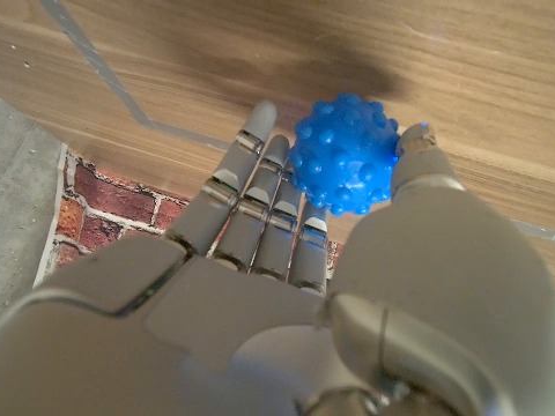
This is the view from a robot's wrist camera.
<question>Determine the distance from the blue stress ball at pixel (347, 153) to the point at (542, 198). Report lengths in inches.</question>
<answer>7.3</answer>
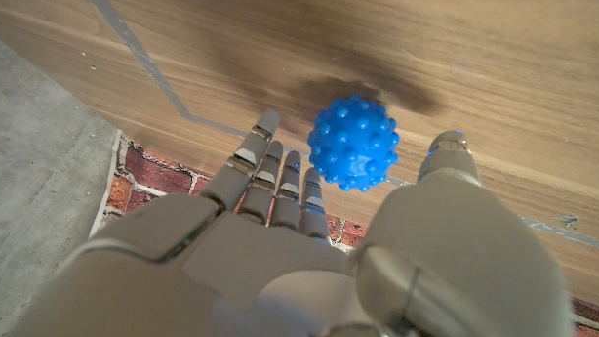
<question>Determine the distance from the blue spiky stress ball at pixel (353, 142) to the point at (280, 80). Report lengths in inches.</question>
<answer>3.2</answer>
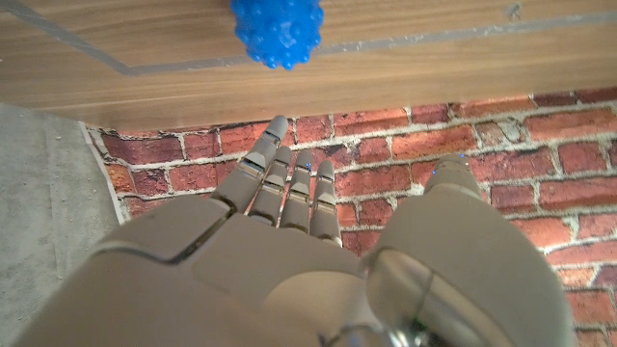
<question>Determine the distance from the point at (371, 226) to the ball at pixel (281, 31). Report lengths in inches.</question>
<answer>18.0</answer>
